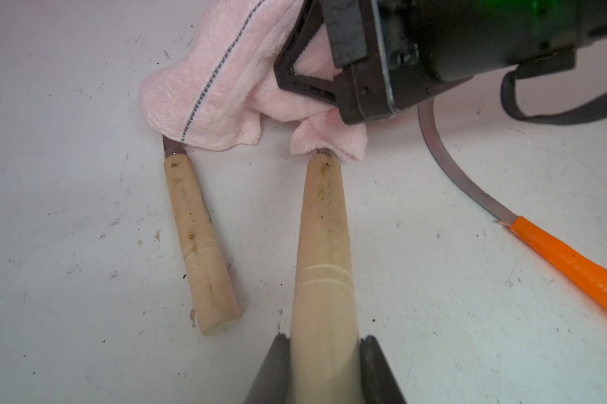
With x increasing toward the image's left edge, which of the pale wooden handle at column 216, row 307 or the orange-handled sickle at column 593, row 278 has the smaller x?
the orange-handled sickle
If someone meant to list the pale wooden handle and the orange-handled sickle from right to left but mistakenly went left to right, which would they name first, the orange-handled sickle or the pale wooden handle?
the pale wooden handle
